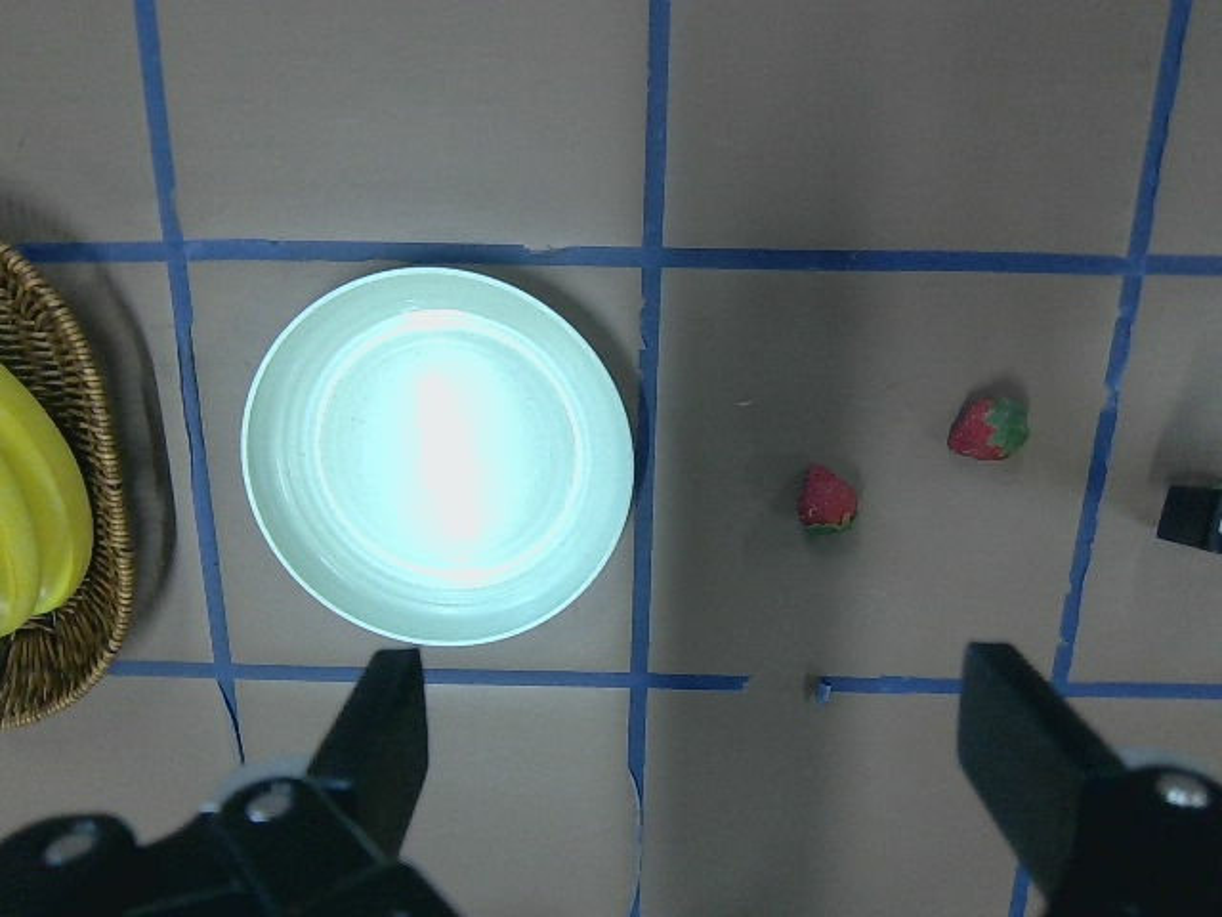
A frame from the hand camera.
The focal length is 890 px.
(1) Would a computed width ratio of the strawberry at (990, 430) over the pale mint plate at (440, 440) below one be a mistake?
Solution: no
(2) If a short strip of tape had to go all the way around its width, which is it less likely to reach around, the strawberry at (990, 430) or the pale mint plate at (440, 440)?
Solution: the pale mint plate
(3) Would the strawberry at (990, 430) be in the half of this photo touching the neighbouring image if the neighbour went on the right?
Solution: yes
